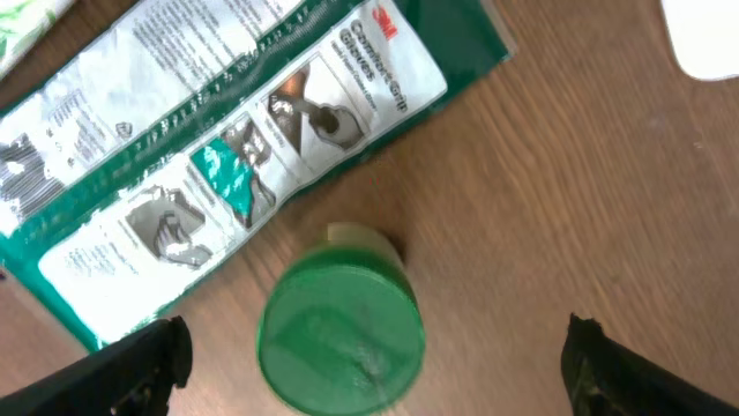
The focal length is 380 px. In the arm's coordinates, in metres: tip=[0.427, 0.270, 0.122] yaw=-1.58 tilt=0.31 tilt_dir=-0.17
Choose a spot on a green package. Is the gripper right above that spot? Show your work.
Green package: at (229, 97)
Where the gripper would land: (360, 287)
Error right in the picture ≈ -0.066 m
Error up in the picture ≈ 0.078 m
Picture right, in the arm's axes = (cos(yaw), sin(yaw)) = (cos(-1.58), sin(-1.58)) = (-0.009, -1.000)
Picture up, in the arm's axes = (-sin(yaw), cos(yaw)) = (1.000, -0.009)
Move = error right * picture right + error up * picture up = -0.066 * (-0.009, -1.000) + 0.078 * (1.000, -0.009) = (0.079, 0.065) m
Goal = tip + move = (0.427, 0.270) + (0.079, 0.065) = (0.506, 0.335) m
Length of the move = sqrt(0.079^2 + 0.065^2) = 0.102 m
Lined up (within 0.02 m)? 0.102 >= 0.02, so no
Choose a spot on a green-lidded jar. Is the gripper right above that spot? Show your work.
Green-lidded jar: at (340, 339)
Where the gripper would land: (360, 287)
Error right in the picture ≈ -0.007 m
Error up in the picture ≈ -0.020 m
Picture right, in the arm's axes = (cos(yaw), sin(yaw)) = (cos(-1.58), sin(-1.58)) = (-0.009, -1.000)
Picture up, in the arm's axes = (-sin(yaw), cos(yaw)) = (1.000, -0.009)
Move = error right * picture right + error up * picture up = -0.007 * (-0.009, -1.000) + (-0.020) * (1.000, -0.009) = (-0.020, 0.007) m
Goal = tip + move = (0.427, 0.270) + (-0.020, 0.007) = (0.407, 0.277) m
Length of the move = sqrt((-0.020)^2 + 0.007^2) = 0.021 m
Lined up (within 0.02 m)? 0.021 >= 0.02, so no
